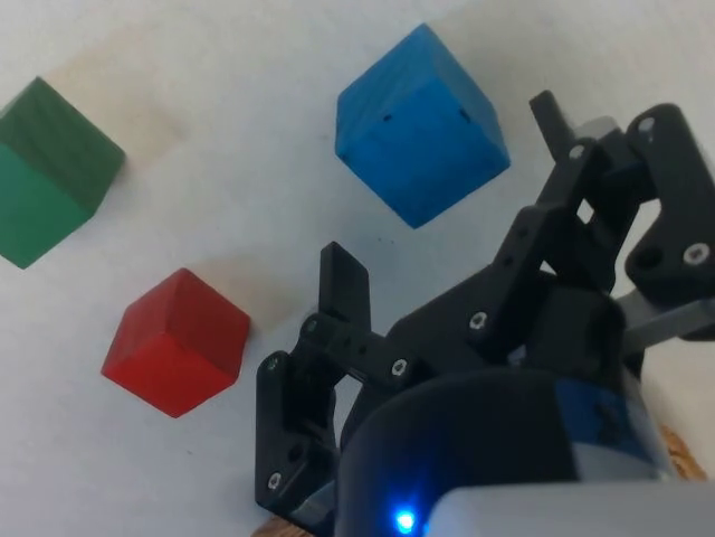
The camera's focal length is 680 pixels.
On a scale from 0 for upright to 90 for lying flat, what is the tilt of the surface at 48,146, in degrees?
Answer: 1°.
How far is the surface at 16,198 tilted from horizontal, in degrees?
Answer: 1°.
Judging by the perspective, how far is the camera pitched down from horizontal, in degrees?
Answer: 50°.
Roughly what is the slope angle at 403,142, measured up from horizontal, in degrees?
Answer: 2°.
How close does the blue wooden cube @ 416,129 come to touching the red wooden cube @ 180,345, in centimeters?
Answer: 12.8 centimetres.
